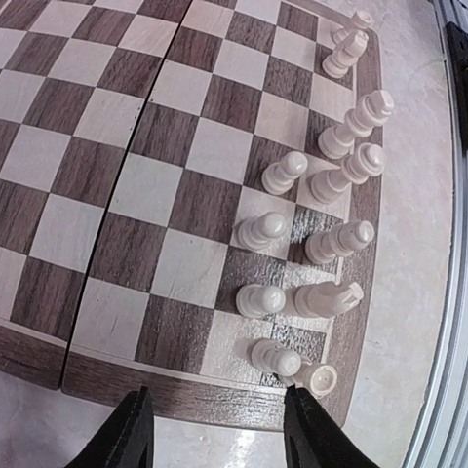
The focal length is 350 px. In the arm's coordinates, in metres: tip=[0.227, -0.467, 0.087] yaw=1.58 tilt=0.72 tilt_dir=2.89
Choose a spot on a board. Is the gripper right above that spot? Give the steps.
Board: at (97, 145)
Where the gripper would land: (192, 375)
Offset right in the picture ≈ -0.046 m
Offset up in the picture ≈ 0.106 m
Picture right, in the arm's axes = (cos(yaw), sin(yaw)) = (cos(1.58), sin(1.58)) = (-0.009, 1.000)
Picture up, in the arm's axes = (-sin(yaw), cos(yaw)) = (-1.000, -0.009)
Move = offset right × picture right + offset up × picture up = -0.046 × (-0.009, 1.000) + 0.106 × (-1.000, -0.009) = (-0.106, -0.047) m
Goal = tip + move = (0.227, -0.467) + (-0.106, -0.047) = (0.121, -0.514) m
Distance to move = √((-0.106)² + (-0.047)²) = 0.116 m
Lined up (within 0.02 m)? 0.116 ≥ 0.02, so no
